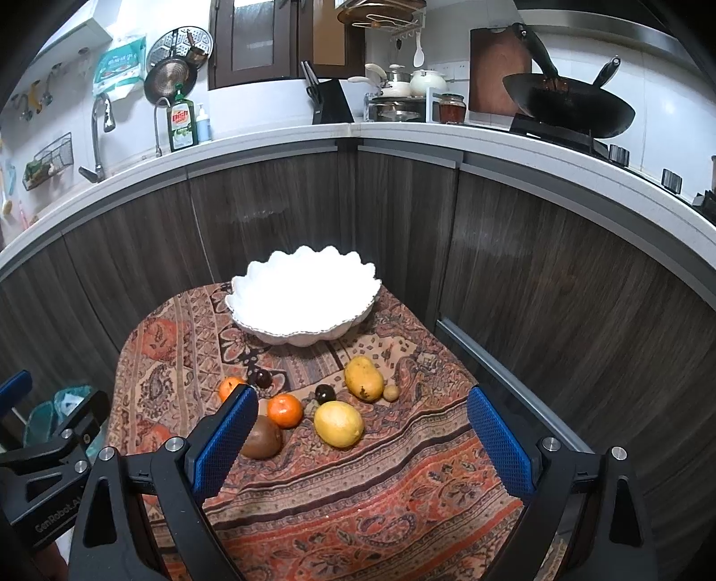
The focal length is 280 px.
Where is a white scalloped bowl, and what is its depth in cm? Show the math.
Pixel: (304, 297)
Opposite edges: (231, 314), (374, 277)
Span in the image = sqrt((374 - 231)^2 + (314 - 277)^2) = 148 px
Actual span: about 27.1 cm
Distance = focal length * actual span / span in the image = 280 * 27.1 / 148 = 51.3 cm
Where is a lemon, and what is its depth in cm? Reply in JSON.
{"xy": [336, 420], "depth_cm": 29.3}
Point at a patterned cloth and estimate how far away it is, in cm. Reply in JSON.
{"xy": [416, 501], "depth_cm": 23.6}
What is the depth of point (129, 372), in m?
0.372
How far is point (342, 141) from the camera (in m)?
0.644
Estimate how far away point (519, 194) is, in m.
0.324
